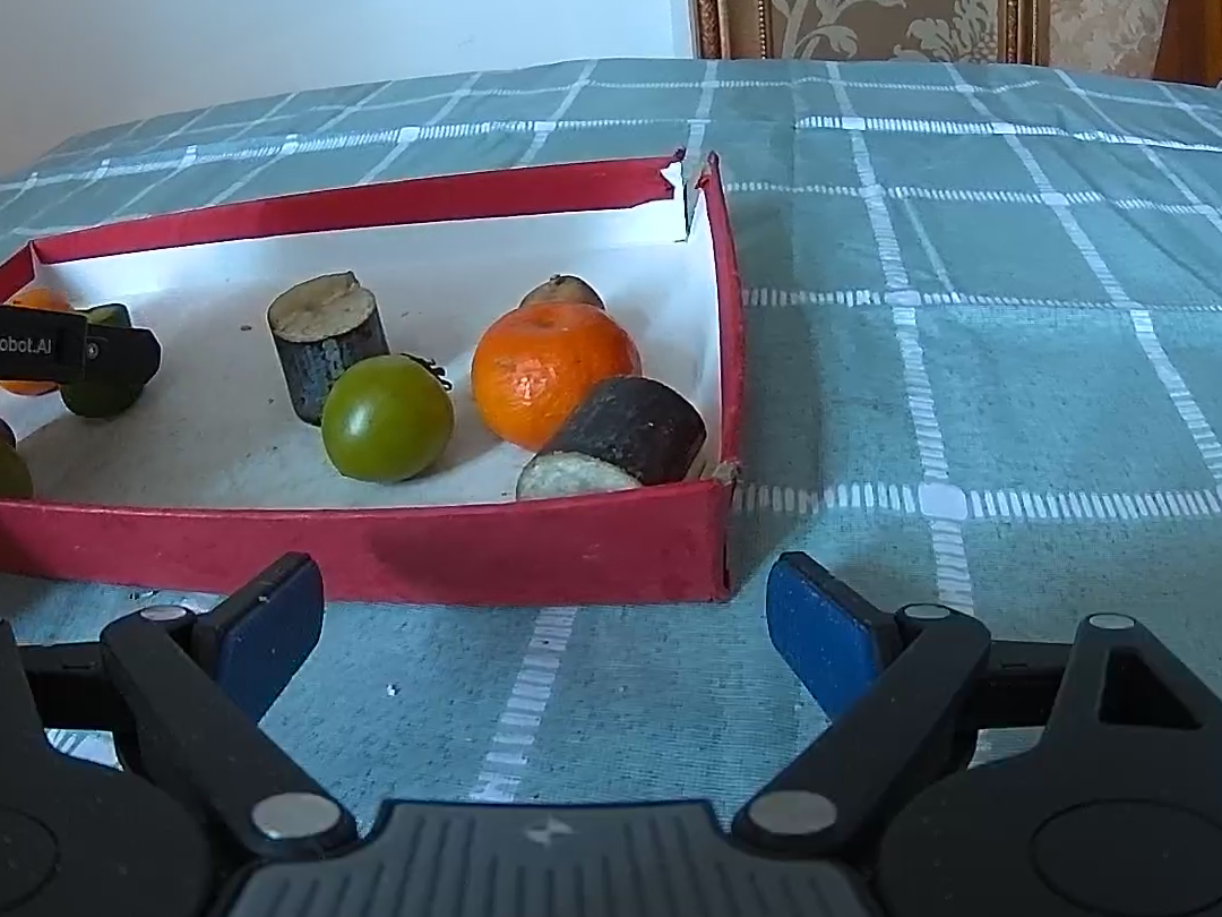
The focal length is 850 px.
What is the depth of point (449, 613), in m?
0.19
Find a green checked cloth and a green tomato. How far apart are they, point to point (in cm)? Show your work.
Green checked cloth: at (1065, 346), depth ≈ 24.0 cm
Green tomato: at (388, 420), depth ≈ 21.2 cm
Gap in the image plane ≈ 21.1 cm
Depth gap = 24.0 - 21.2 = 2.8 cm
Distance = √(gap in the image plane² + depth gap²) = √(21.1² + 2.8²) = 21.3 cm
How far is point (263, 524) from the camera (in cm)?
17.0
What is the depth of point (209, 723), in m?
0.07
